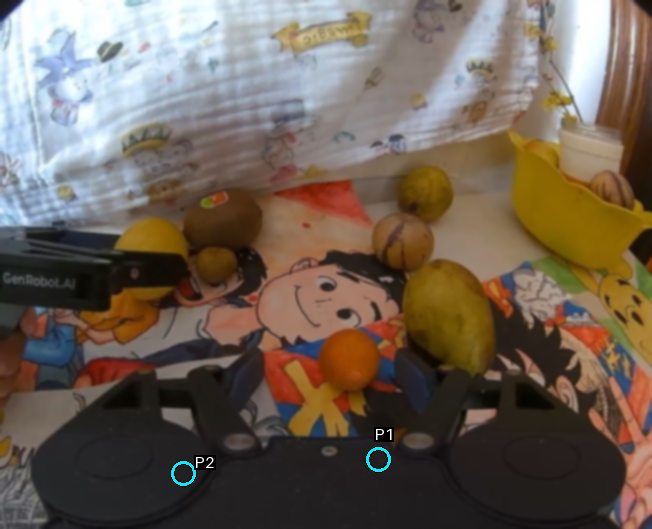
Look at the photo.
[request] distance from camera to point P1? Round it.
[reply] 5 centimetres
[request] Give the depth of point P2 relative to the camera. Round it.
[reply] 4 centimetres
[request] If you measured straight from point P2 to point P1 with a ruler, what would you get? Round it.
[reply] 4 centimetres
